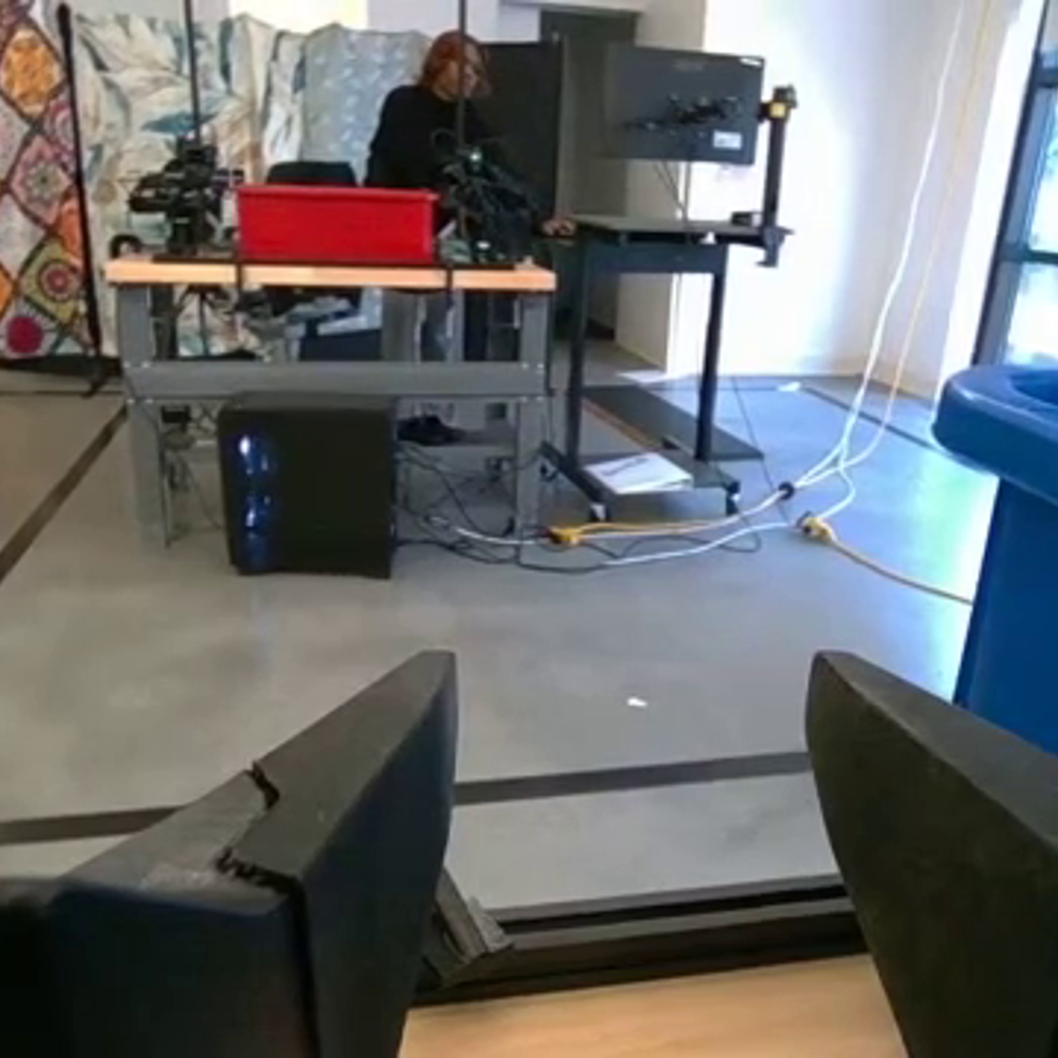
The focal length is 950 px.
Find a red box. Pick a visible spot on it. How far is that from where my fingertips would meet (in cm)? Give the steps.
Where the fingertips would meet: at (623, 705), depth ≈ 11.0 cm
Red box: at (307, 224), depth ≈ 261.6 cm
Ahead = object depth - fingertip depth = 261.6 - 11.0 = 250.6 cm
Right of the fingertips ≈ -63.9 cm
Down from the fingertips ≈ -88.6 cm
Straight-line distance = sqrt(ahead^2 + right^2 + down^2) = sqrt(250.6^2 + (-63.9)^2 + (-88.6)^2) = 273.4 cm
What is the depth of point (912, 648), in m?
2.480
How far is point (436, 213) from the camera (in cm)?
295.2
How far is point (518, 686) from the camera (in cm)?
218.4
